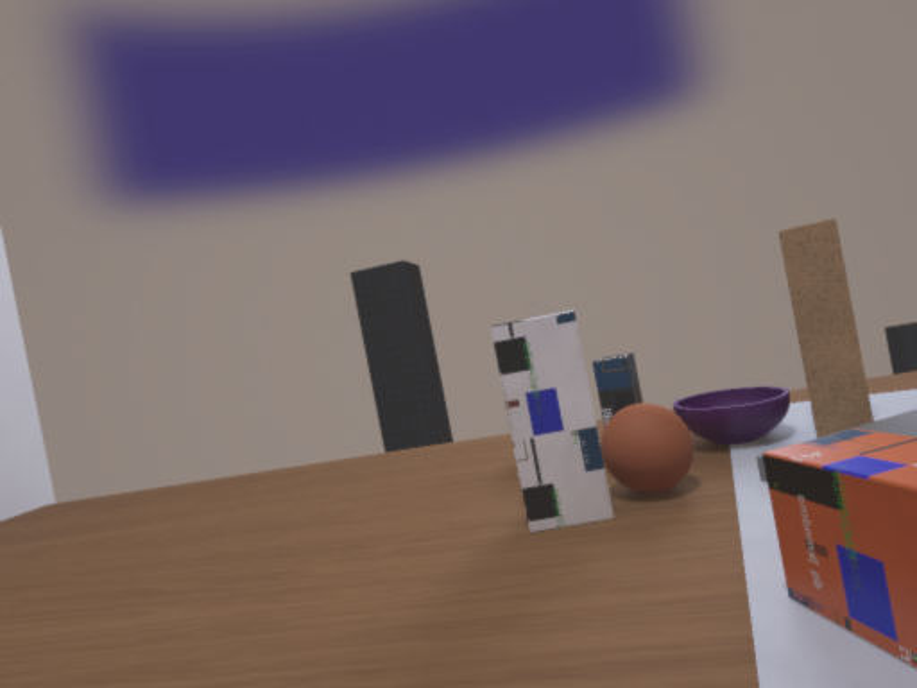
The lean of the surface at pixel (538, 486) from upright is 0°.
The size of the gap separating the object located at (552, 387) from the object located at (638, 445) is 0.7 cm.
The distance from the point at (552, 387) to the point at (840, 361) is 21.2 cm.
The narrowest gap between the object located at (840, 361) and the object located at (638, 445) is 10.3 cm.
